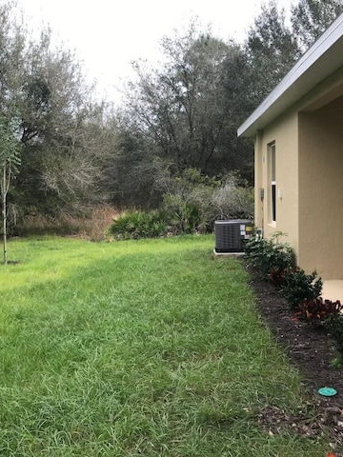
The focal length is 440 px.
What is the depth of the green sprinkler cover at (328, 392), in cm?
272.9
